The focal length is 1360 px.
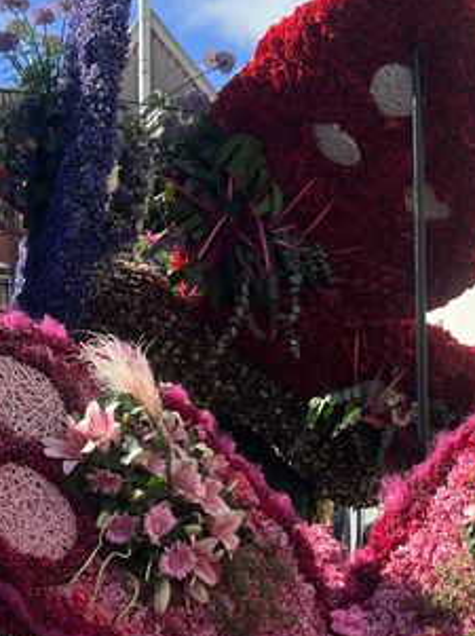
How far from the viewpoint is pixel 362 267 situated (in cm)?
483

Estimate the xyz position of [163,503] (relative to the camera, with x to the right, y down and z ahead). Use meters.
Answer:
(-0.17, 0.42, 3.09)

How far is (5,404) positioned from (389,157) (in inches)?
82.9

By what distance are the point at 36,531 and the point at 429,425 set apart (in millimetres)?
2259

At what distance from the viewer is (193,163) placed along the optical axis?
15.7ft

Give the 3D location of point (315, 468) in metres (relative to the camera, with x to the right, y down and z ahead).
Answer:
(0.29, 0.55, 4.97)

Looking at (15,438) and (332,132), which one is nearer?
(15,438)

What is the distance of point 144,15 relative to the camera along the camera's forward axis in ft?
51.4

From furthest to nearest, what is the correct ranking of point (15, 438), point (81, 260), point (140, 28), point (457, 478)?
1. point (140, 28)
2. point (81, 260)
3. point (457, 478)
4. point (15, 438)

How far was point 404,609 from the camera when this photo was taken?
3.52 m

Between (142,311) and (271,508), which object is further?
(142,311)

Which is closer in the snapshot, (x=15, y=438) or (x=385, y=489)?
(x=15, y=438)

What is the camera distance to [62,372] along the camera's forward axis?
329cm

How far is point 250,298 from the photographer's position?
475 centimetres

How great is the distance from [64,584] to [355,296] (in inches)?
86.7

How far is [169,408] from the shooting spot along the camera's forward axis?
342cm

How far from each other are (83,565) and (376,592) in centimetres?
97

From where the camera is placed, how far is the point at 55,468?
3103 mm

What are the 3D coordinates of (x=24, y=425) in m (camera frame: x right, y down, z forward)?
(-0.48, 0.24, 3.08)

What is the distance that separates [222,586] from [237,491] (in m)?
0.25

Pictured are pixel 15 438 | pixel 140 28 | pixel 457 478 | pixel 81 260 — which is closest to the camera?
pixel 15 438

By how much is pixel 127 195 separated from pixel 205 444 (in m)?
1.53

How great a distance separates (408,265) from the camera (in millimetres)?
4874
